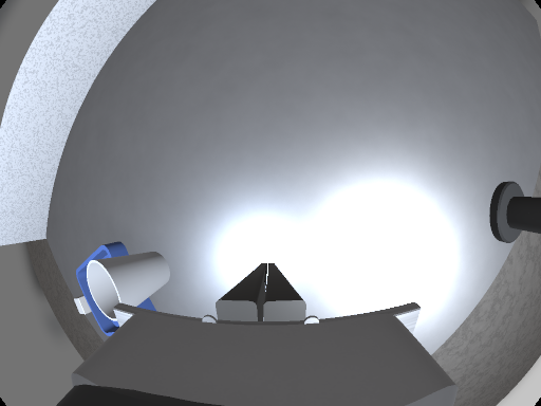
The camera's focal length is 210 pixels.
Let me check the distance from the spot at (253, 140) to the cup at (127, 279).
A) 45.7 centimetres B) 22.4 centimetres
B
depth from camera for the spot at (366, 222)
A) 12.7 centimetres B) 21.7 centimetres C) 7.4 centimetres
B
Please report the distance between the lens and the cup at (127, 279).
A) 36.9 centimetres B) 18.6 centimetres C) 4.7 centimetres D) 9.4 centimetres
B
